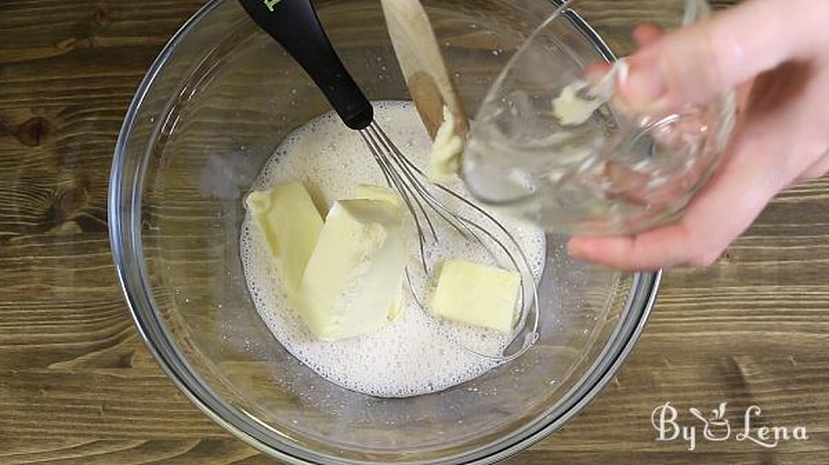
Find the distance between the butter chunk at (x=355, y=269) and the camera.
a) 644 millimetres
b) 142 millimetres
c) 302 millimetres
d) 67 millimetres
a) 644 millimetres

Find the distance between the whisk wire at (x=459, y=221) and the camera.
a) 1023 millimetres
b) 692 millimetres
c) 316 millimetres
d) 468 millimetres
b) 692 millimetres

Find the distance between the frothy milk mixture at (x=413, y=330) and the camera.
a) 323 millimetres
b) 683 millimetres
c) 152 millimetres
b) 683 millimetres

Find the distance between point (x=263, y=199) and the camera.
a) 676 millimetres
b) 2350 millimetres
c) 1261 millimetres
a) 676 millimetres

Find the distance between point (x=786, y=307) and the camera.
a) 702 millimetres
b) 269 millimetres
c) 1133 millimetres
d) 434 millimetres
a) 702 millimetres

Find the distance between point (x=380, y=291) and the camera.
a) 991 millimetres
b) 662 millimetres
b) 662 millimetres

